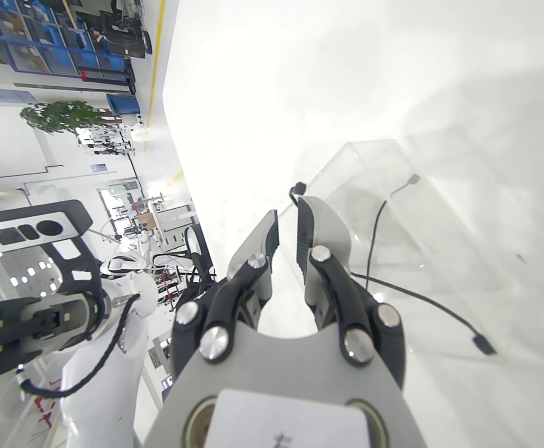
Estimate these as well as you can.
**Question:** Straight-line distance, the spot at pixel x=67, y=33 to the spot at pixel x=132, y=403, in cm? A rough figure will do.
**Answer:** Approx. 514cm

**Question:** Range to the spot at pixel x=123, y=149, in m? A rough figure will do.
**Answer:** Approx. 4.57m

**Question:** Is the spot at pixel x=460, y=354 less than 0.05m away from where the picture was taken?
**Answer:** No

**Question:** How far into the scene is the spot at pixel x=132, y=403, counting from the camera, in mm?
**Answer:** Approx. 300mm

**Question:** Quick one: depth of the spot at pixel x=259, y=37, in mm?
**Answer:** Approx. 155mm

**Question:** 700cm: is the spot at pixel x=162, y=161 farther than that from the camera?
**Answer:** No

